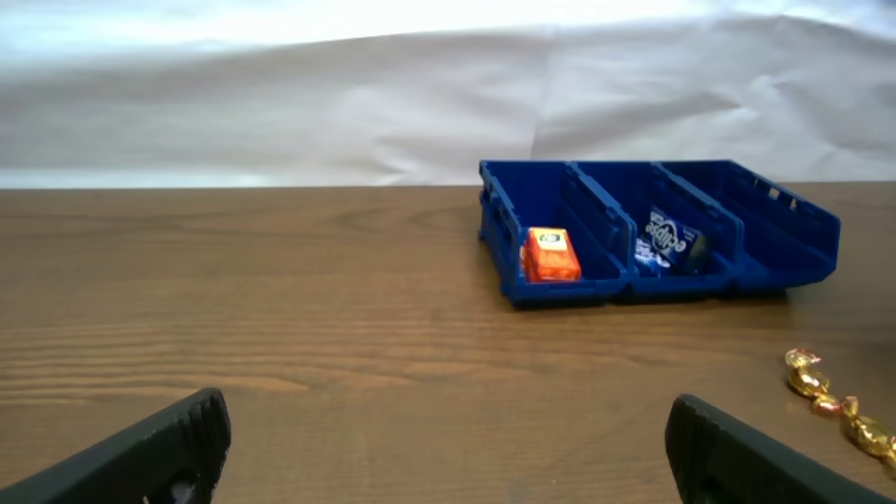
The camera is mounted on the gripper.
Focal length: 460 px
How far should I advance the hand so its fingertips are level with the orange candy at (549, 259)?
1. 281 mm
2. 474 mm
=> 1. 281 mm
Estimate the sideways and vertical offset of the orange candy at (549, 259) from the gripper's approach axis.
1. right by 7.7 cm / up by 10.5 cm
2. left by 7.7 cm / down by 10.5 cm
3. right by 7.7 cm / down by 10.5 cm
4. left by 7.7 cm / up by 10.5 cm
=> 3. right by 7.7 cm / down by 10.5 cm
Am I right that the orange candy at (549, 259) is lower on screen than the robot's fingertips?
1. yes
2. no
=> 2. no
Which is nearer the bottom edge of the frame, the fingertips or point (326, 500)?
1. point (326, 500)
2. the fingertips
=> 1. point (326, 500)
